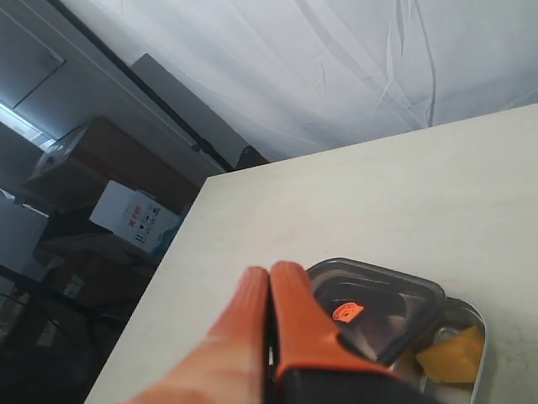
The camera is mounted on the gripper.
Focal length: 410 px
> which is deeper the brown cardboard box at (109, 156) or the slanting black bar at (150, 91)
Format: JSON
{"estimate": "brown cardboard box"}
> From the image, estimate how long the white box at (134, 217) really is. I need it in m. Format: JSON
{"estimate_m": 0.31}
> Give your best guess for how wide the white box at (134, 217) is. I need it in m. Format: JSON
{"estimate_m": 0.21}
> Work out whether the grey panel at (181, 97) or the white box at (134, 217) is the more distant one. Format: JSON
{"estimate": "white box"}
